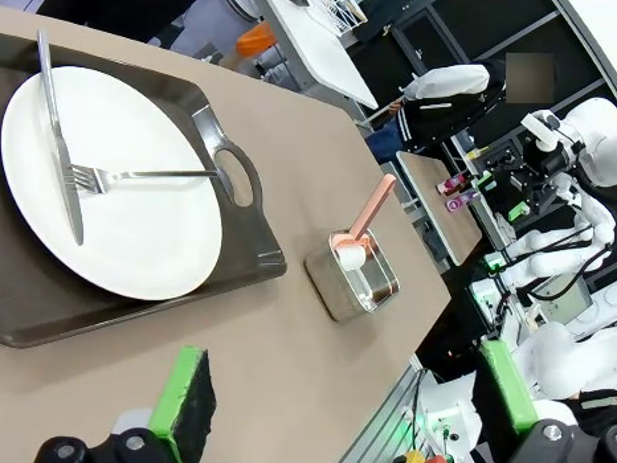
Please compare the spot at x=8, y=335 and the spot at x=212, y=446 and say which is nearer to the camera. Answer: the spot at x=8, y=335
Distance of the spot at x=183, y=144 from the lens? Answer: 53.3 cm
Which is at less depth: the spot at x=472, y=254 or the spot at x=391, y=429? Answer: the spot at x=391, y=429
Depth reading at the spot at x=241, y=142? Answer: 70.7 cm
